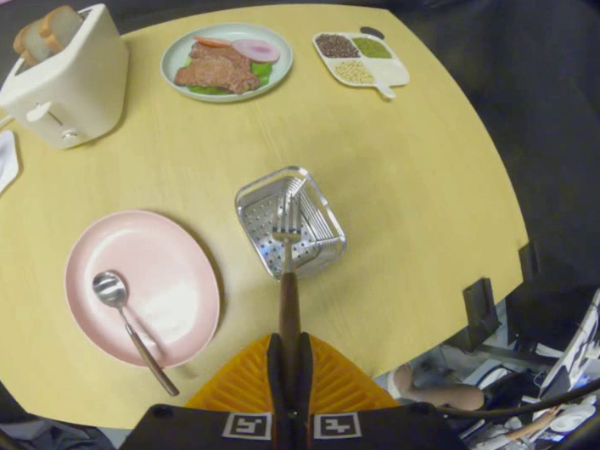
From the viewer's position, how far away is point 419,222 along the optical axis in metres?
0.394

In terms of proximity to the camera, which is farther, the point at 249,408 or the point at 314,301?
the point at 314,301

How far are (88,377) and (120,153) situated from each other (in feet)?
1.220

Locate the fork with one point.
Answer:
[288, 248]

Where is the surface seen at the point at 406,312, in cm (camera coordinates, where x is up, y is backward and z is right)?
(-14.4, -36.2, 15.4)

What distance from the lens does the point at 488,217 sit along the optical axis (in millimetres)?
431

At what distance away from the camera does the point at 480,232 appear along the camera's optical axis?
1.376 feet

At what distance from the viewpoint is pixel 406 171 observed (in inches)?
16.07

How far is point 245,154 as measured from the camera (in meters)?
0.355

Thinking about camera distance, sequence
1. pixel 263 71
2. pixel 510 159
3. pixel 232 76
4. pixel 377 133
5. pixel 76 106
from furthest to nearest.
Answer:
pixel 510 159 → pixel 377 133 → pixel 263 71 → pixel 232 76 → pixel 76 106

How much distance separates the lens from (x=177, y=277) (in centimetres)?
30.3

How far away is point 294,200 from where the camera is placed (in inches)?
11.39

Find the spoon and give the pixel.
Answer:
[128, 320]

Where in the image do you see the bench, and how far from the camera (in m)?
(406, 159), 0.413 m

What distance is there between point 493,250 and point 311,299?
355 millimetres

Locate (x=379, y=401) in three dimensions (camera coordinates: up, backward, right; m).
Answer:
(-0.073, -0.078, 0.030)

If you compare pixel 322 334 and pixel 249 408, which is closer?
pixel 249 408

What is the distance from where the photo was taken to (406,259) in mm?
378

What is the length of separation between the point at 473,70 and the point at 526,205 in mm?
510

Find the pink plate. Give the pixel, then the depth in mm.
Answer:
[173, 269], 303 mm

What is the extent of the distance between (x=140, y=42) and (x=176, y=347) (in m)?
0.582

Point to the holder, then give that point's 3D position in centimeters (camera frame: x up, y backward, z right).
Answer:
(255, 211), at (1.7, -31.5, -5.1)
